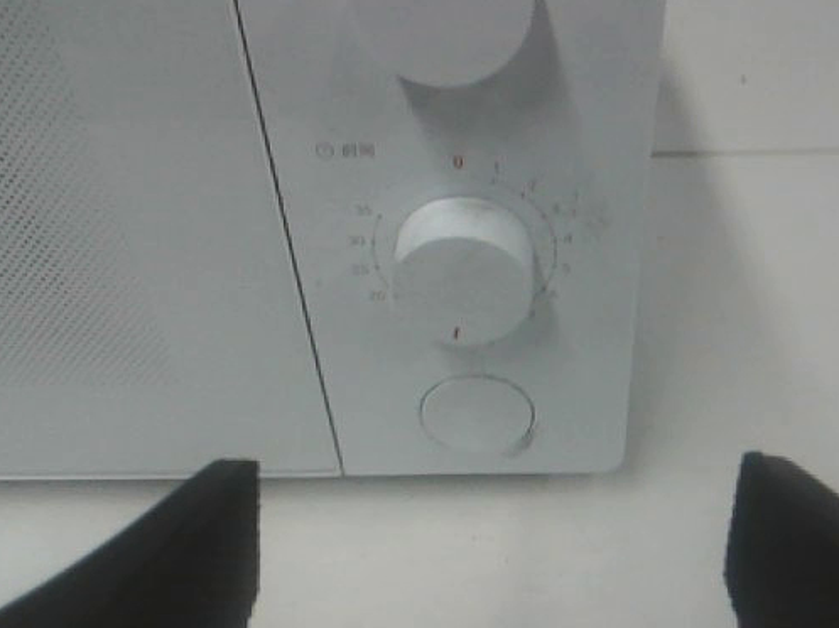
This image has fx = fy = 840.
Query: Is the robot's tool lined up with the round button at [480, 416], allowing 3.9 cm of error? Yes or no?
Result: no
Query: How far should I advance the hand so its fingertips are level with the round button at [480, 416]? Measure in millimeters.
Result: 128 mm
